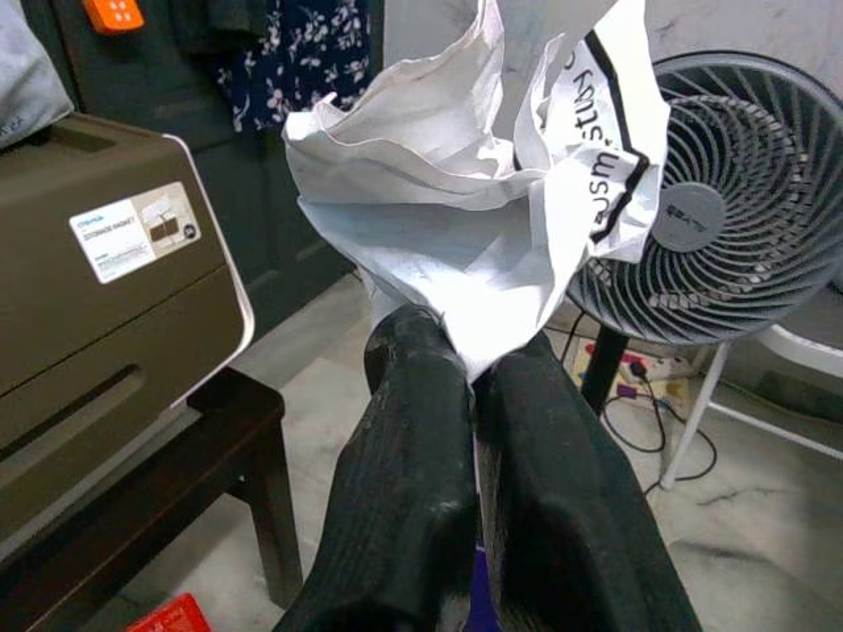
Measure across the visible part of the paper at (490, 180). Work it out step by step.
Physical size ≈ 7.3 cm
Endpoints: (356, 262), (653, 82)
Size in the image = √((653 − 356)² + (262 − 82)²) = 347 px
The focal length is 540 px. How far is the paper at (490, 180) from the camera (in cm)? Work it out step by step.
Distance from the camera = focal length × physical size / size in the image = 540 × 7.3 / 347 = 11.4 cm
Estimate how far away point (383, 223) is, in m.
0.107
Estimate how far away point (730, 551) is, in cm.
92.5
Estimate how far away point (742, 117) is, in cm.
43.5
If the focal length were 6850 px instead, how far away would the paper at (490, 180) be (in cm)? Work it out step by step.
Distance from the camera = focal length × physical size / size in the image = 6850 × 7.3 / 347 = 144.1 cm
